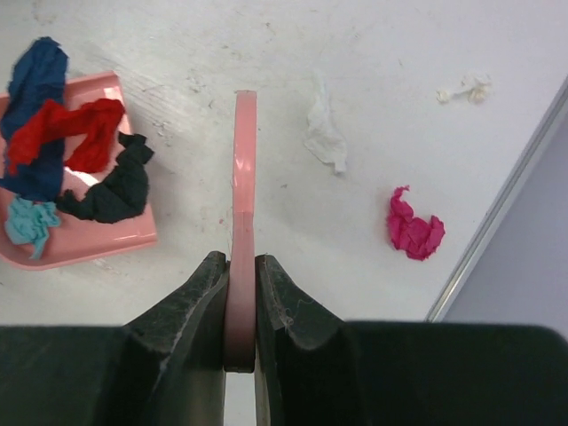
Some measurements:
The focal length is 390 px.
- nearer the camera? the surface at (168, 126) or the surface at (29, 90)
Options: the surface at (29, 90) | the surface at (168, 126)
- the surface at (29, 90)
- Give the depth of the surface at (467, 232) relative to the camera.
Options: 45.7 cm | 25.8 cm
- 45.7 cm
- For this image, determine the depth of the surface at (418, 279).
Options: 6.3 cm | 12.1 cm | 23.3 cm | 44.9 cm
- 44.9 cm
